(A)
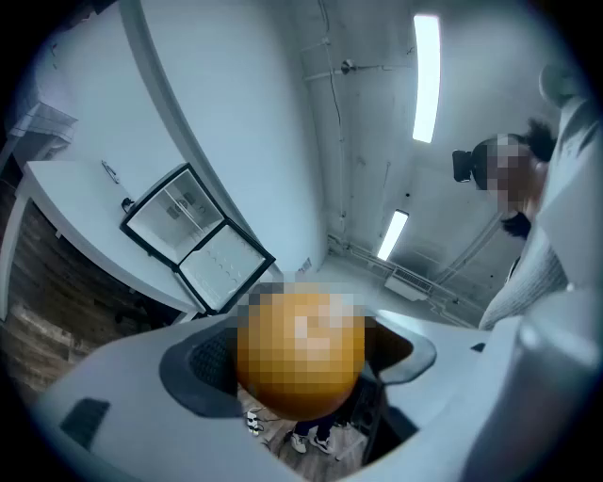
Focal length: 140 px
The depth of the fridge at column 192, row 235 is 0.82 m.
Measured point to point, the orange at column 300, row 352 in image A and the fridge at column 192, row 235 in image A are 1.06 m apart.
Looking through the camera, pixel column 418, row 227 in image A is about 2.18 m away.
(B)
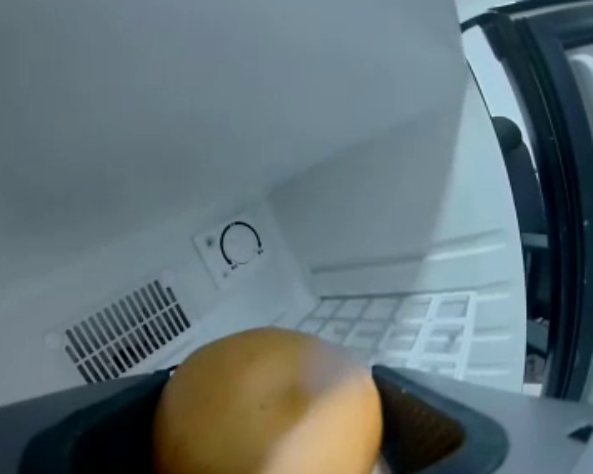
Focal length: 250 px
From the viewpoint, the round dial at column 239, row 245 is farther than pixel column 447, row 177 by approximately 0.07 m.
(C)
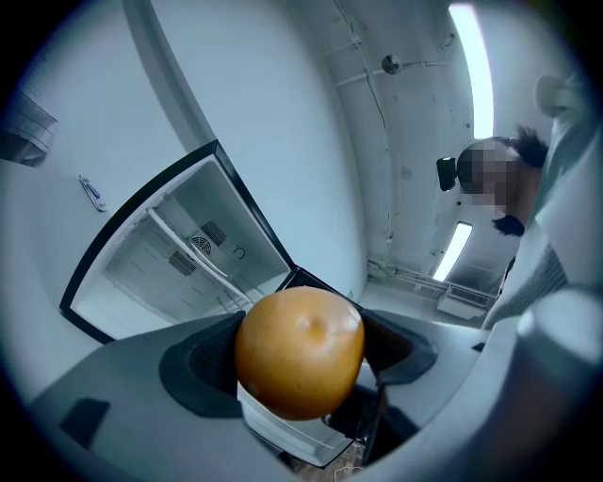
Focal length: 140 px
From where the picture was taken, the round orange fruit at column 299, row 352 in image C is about 0.07 m away.
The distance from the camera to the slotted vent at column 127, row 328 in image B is 0.15 m.
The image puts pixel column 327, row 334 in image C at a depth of 0.08 m.
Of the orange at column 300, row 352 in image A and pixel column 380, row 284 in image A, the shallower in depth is the orange at column 300, row 352 in image A.
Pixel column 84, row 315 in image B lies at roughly 0.13 m from the camera.
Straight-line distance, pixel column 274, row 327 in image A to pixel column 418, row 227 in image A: 3.00 m.
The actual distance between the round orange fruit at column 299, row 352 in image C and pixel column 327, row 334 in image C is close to 0.02 m.
